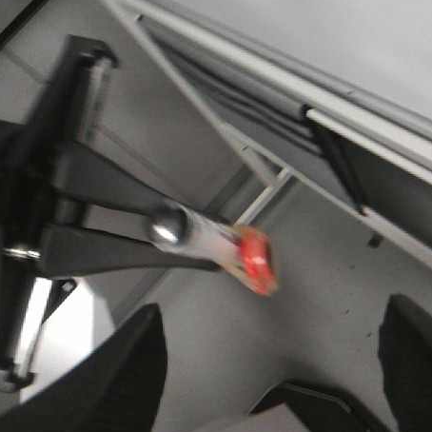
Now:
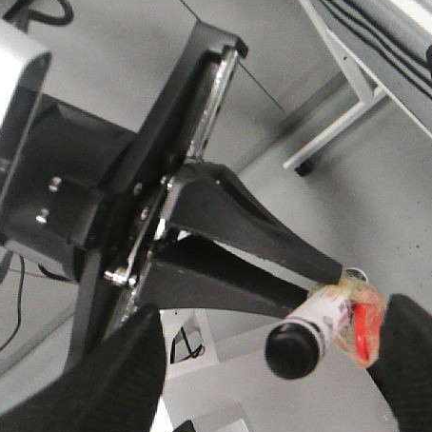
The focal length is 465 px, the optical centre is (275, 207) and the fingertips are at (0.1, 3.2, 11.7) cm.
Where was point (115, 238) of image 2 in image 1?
[15, 216]
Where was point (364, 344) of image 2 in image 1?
[253, 265]
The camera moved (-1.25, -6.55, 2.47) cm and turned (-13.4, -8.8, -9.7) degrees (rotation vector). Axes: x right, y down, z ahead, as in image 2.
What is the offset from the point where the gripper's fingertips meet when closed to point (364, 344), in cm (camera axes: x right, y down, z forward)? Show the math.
Same point in image 1: (253, 265)
Lens distortion: small
Without the rotation = (253, 265) rotated by (13.4, 8.8, 9.7) degrees = (324, 158)
Shift in y = 158 - 344 = -186 px
Pixels from centre = 158 - 207 = -49 px
Depth = (focal length · move down - pixels from centre · move ahead) / shift = (465 · (-6.55) - (-49) · 2.47) / (-186) = (-3045.75 - (-121.03)) / (-186) = -2924.72 / (-186) = 15.7 cm
Right of the camera = (x - centre x) · depth / focal length = (364 - 275) · 15.7 / 465 = 3.0 cm
Down from the camera = (y - centre y) · depth / focal length = (344 - 207) · 15.7 / 465 = 4.6 cm
From the fingertips = (right, down, depth) - fingertips = (3.0, 4.6, 15.7) - (0.1, 3.2, 11.7) = (2.9, 1.4, 4.0) cm
Would the fingertips close on that exact spot? no
